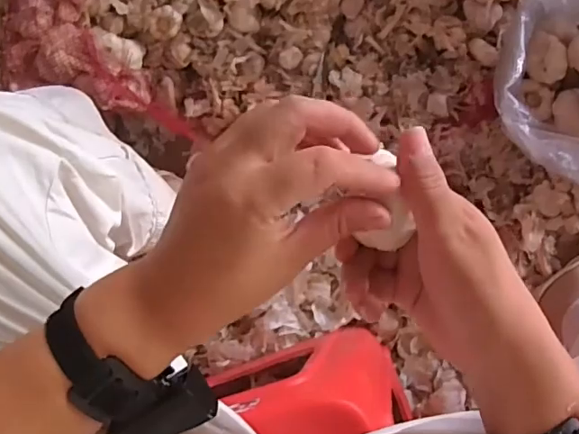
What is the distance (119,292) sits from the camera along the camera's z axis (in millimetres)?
271

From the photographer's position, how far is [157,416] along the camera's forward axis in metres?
0.296

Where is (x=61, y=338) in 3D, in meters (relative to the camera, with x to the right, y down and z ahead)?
(-0.121, 0.061, 0.270)

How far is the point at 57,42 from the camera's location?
0.623 metres

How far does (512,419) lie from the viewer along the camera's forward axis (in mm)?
246

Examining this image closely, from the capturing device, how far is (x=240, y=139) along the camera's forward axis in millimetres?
253

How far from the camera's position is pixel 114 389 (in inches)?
10.43

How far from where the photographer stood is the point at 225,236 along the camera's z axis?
9.63 inches

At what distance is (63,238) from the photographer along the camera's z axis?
0.408m

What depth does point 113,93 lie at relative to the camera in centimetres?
69.1
